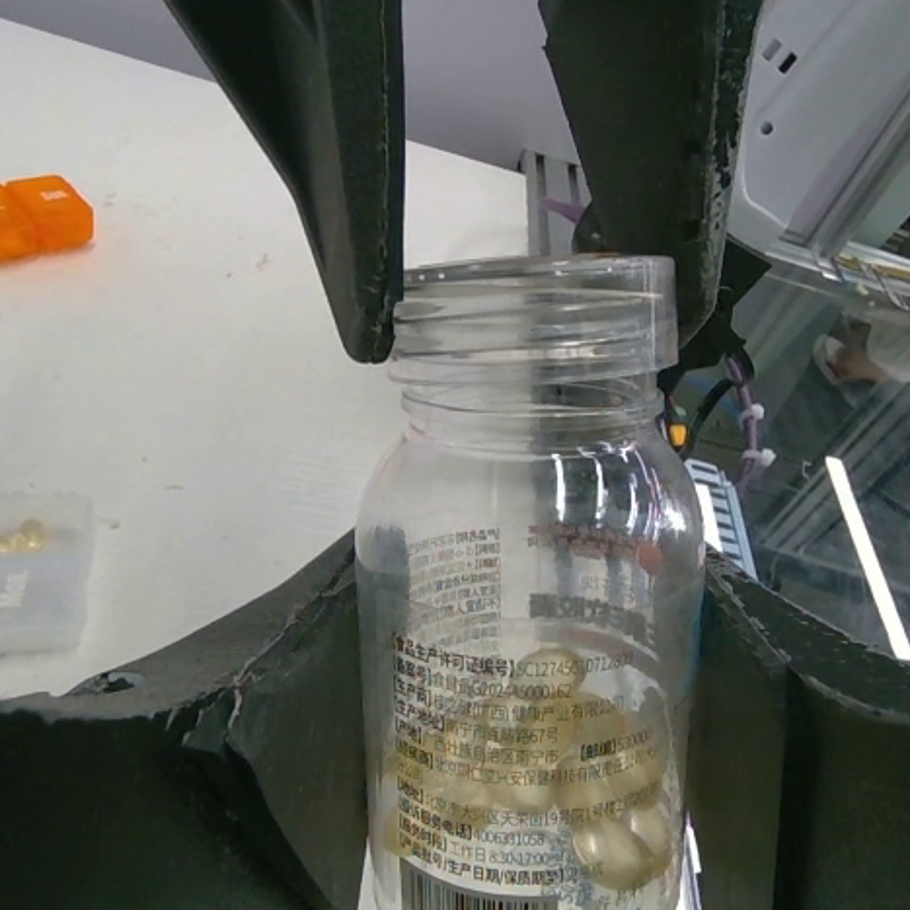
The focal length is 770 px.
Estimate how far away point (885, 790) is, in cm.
5.3
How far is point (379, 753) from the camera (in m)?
0.108
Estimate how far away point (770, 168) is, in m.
0.684
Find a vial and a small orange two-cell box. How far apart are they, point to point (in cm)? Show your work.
Vial: pixel (532, 529), depth ≈ 9.5 cm
Small orange two-cell box: pixel (16, 219), depth ≈ 38.1 cm
Gap in the image plane ≈ 28.9 cm
Depth gap = 38.1 − 9.5 = 28.6 cm
Straight-line distance = √(gap in the image plane² + depth gap²) = √(28.9² + 28.6²) = 40.7 cm
